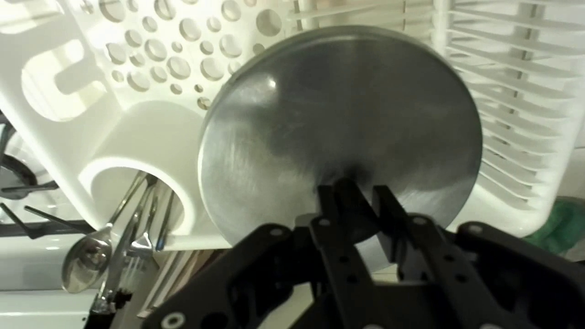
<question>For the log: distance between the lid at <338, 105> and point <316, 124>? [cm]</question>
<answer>1.3 centimetres</answer>
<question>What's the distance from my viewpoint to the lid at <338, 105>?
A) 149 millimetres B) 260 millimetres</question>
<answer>A)</answer>
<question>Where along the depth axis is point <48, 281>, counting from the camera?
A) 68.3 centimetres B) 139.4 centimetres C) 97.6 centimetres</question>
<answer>A)</answer>
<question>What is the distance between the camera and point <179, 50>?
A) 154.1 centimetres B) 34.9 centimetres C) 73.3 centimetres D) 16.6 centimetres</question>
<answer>B)</answer>
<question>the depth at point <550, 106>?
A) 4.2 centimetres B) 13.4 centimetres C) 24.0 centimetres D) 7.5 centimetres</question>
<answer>C)</answer>
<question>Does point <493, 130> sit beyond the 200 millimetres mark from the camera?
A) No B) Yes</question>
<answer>B)</answer>
